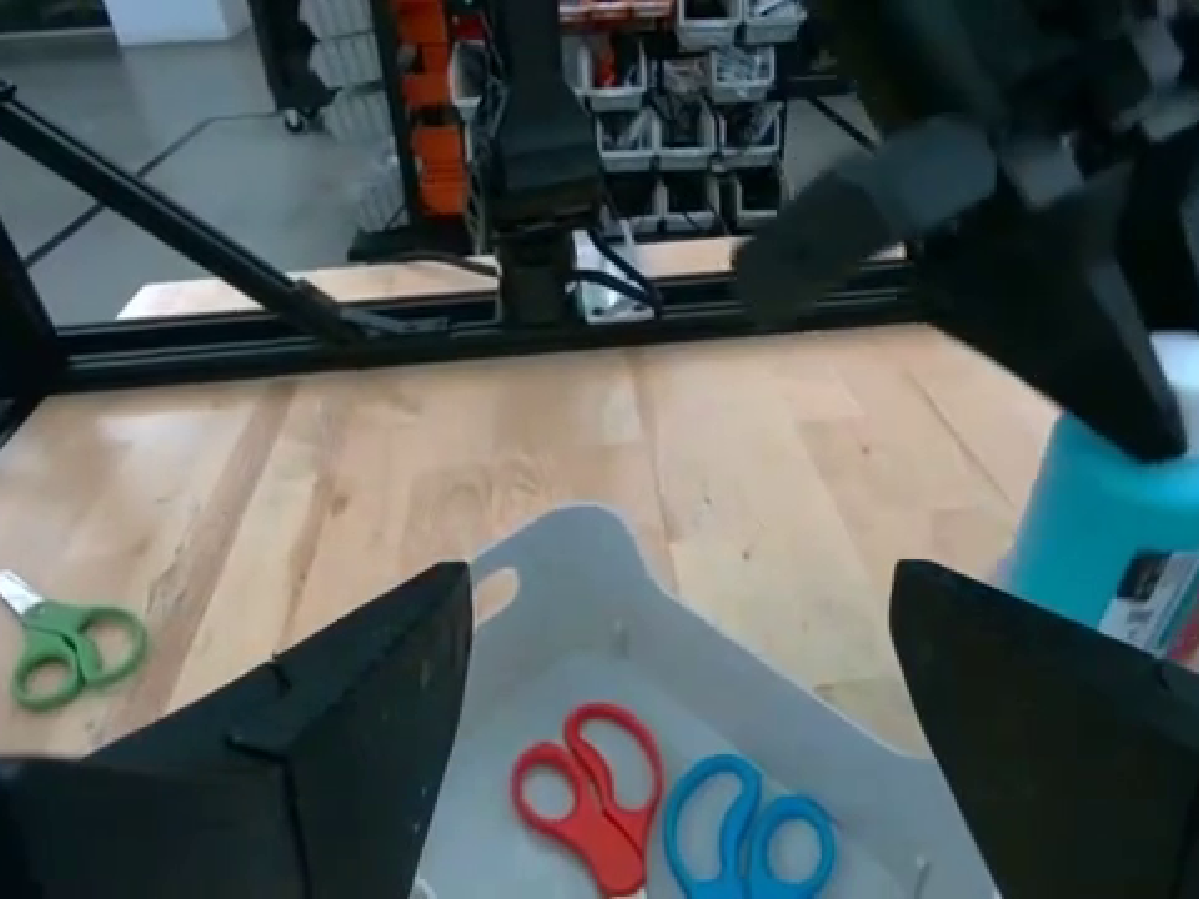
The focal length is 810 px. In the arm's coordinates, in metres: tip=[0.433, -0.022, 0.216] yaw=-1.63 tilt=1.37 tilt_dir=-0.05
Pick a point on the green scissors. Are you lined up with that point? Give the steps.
Green scissors: pixel (61, 648)
Going straight down, the gripper lands: below the picture
Gap right in the picture: about -0.277 m
Gap up in the picture: about 0.188 m
Picture right, in the arm's axes = (cos(yaw), sin(yaw)) = (cos(-1.63), sin(-1.63)) = (-0.059, -0.998)
Picture up, in the arm's axes = (-sin(yaw), cos(yaw)) = (0.998, -0.059)
Move = gap right * picture right + gap up * picture up = -0.277 * (-0.059, -0.998) + 0.188 * (0.998, -0.059) = (0.204, 0.265) m
New position = tip + move = (0.433, -0.022) + (0.204, 0.265) = (0.637, 0.243) m
Length of the move = sqrt(0.204^2 + 0.265^2) = 0.334 m
Lined up (within 0.02 m)? 0.334 >= 0.02, so no
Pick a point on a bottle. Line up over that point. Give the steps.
Bottle: pixel (1127, 525)
Going straight down, the gripper lands: below the picture
Gap right in the picture: about 0.116 m
Gap up in the picture: about 0.077 m
Picture right, in the arm's axes = (cos(yaw), sin(yaw)) = (cos(-1.63), sin(-1.63)) = (-0.059, -0.998)
Picture up, in the arm's axes = (-sin(yaw), cos(yaw)) = (0.998, -0.059)
Move = gap right * picture right + gap up * picture up = 0.116 * (-0.059, -0.998) + 0.077 * (0.998, -0.059) = (0.070, -0.120) m
New position = tip + move = (0.433, -0.022) + (0.070, -0.120) = (0.503, -0.142) m
Length of the move = sqrt(0.070^2 + (-0.120)^2) = 0.139 m
Lined up before moving (within 0.02 m)? 0.139 >= 0.02, so no
